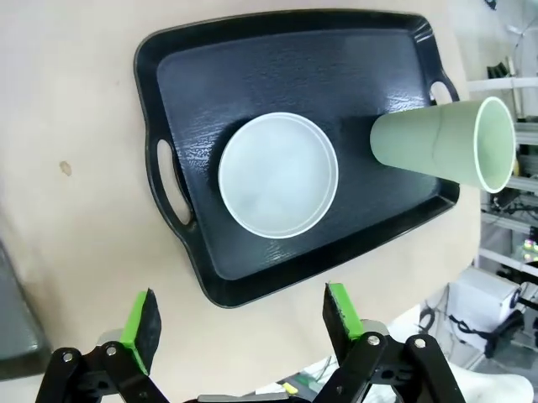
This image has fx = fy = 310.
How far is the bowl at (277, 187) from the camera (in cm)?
28.0
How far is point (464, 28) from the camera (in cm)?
155.8
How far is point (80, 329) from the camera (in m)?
0.290
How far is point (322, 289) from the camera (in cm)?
38.1
